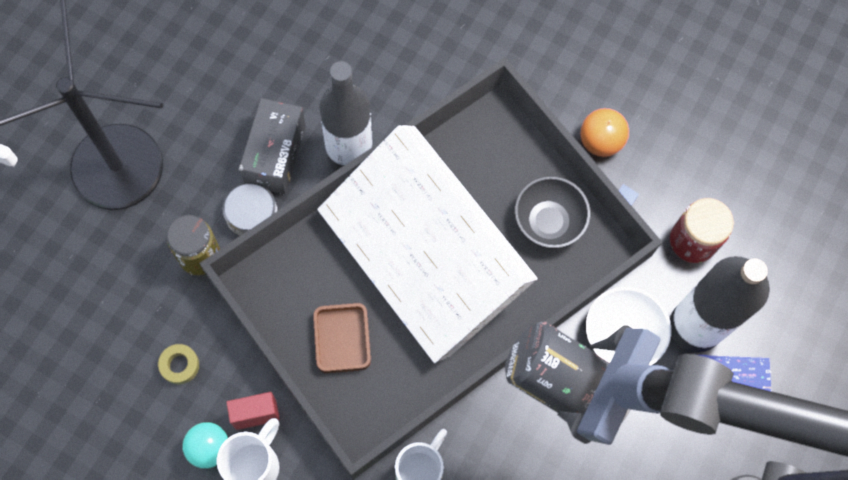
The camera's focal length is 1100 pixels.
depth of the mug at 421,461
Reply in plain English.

That's 1.69 m.

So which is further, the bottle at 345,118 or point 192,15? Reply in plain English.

Point 192,15, I'd say.

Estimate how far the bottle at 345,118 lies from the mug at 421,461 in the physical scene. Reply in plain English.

~0.53 m

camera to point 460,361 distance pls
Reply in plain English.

Roughly 1.74 m.

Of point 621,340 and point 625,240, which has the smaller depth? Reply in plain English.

Point 621,340 is the nearer one.

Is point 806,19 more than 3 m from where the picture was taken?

no

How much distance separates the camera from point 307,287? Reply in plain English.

Point 307,287 sits about 1.77 m away.

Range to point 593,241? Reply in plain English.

Depth: 1.80 m.

